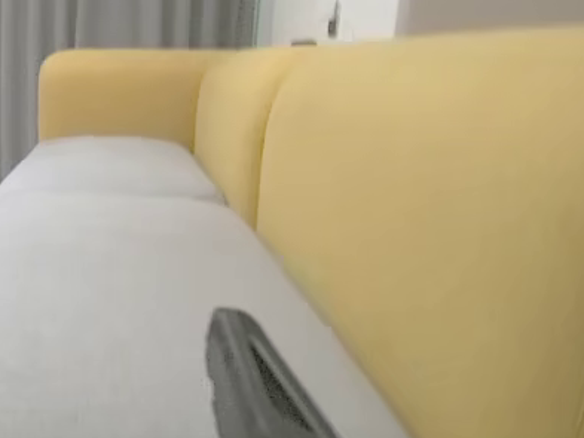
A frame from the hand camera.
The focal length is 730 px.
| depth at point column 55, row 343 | 67.5cm |
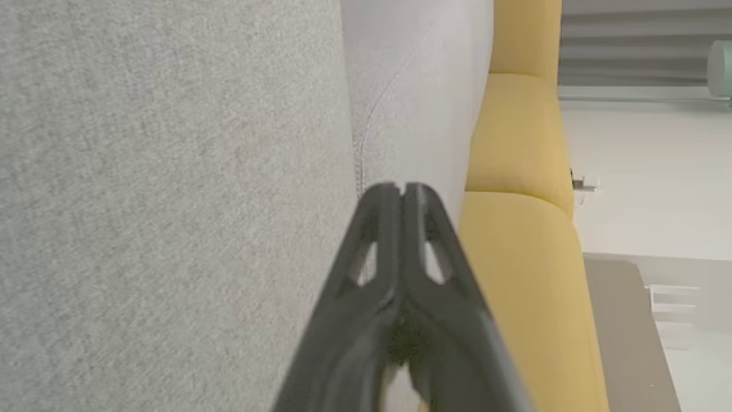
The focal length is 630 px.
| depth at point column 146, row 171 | 18.0cm |
